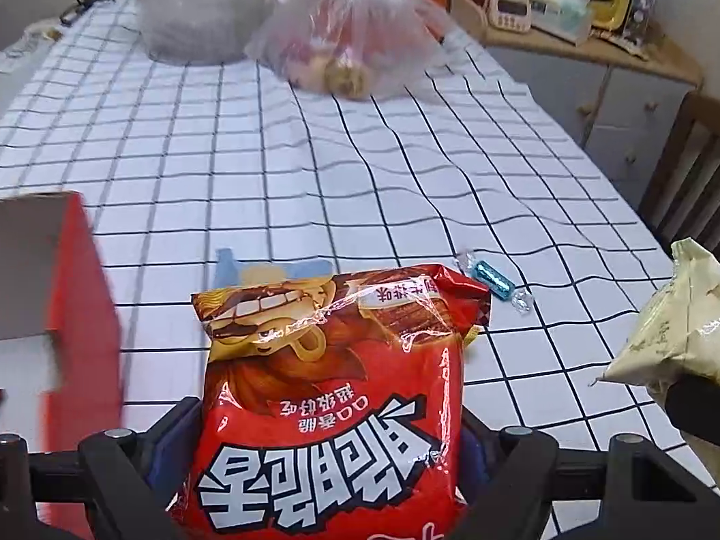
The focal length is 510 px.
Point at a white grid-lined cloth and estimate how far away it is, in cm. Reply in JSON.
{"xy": [185, 163], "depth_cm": 45.4}
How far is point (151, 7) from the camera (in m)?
0.580
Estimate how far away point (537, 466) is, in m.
0.081
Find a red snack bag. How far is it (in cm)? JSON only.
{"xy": [333, 388], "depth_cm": 12.5}
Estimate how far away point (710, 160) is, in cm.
82.7
